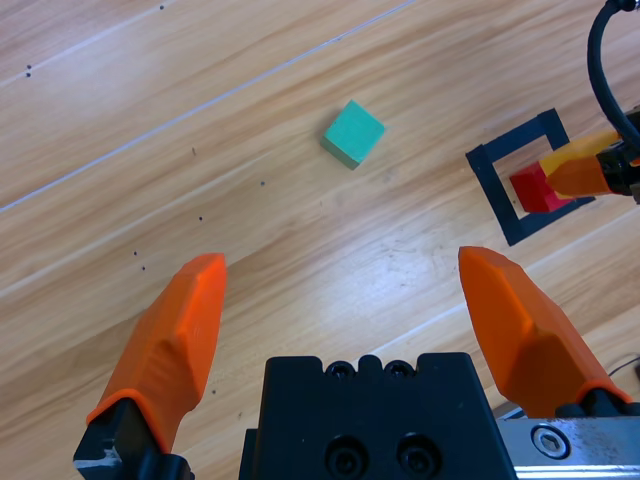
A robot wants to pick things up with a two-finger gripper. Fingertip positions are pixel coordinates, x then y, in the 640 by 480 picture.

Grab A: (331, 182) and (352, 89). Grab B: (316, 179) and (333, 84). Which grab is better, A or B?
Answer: A

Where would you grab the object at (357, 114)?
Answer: [[324, 118], [376, 160]]

